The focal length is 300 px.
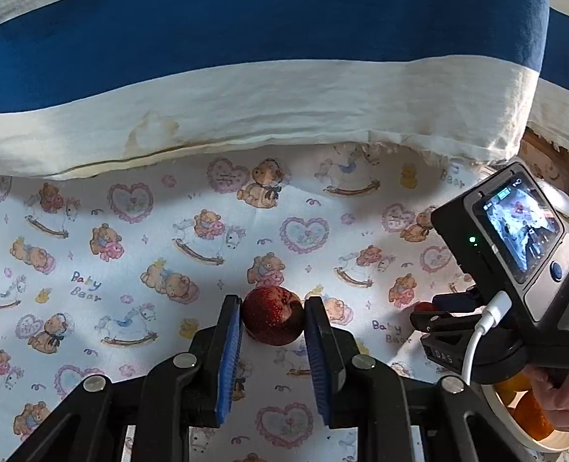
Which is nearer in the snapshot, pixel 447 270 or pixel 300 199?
pixel 300 199

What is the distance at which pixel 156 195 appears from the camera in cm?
19.9

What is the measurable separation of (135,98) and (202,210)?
0.339ft

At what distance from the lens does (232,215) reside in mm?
215

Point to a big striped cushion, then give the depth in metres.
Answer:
[222, 32], 0.112 metres

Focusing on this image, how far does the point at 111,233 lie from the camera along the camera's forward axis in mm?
206

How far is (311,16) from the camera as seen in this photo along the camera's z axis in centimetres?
11.1

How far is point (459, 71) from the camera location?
3.91 inches

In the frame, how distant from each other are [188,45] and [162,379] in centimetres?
13.2

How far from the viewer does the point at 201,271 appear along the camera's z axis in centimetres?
23.1

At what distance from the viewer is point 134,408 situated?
0.062 m

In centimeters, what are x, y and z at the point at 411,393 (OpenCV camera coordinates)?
(3.6, 4.5, 7.0)

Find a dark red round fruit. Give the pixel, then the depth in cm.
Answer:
(272, 315), 11.0 cm

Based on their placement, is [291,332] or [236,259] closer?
[291,332]

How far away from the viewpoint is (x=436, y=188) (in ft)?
0.702

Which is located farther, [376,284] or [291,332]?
[376,284]

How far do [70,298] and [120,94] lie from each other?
16.5 centimetres

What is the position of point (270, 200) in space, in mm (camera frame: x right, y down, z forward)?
(-10, -22, 212)

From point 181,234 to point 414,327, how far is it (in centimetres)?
21.9
